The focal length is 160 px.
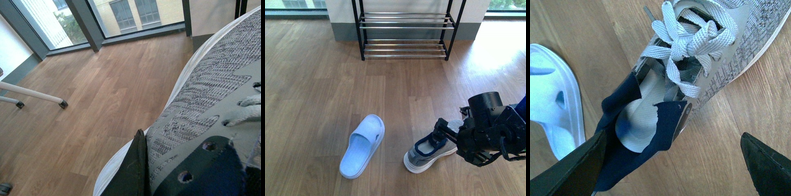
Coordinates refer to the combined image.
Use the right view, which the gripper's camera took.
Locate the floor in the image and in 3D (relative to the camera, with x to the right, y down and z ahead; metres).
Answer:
(725, 134), at (0.080, 0.043, 0.200)

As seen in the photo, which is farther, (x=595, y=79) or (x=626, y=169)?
(x=595, y=79)

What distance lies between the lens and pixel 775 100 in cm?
16.9

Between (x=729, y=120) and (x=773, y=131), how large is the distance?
1.83 inches

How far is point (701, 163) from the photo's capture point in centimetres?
22.5

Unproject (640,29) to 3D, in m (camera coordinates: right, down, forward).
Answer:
(-0.025, -0.090, 0.206)

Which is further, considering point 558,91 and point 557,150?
point 557,150

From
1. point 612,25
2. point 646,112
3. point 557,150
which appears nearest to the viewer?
point 646,112

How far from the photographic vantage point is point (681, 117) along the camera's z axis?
10.2 centimetres

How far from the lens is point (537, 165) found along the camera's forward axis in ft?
1.382

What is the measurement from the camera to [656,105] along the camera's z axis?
10.7 centimetres

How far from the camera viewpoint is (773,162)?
0.073 meters

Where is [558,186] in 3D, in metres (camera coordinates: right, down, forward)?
(-0.037, 0.032, 0.059)

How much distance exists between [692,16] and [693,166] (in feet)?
0.648

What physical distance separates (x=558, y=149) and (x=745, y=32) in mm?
367

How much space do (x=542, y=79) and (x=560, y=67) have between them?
3.3cm

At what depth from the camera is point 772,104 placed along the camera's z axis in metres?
0.171

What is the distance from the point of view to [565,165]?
6.8cm
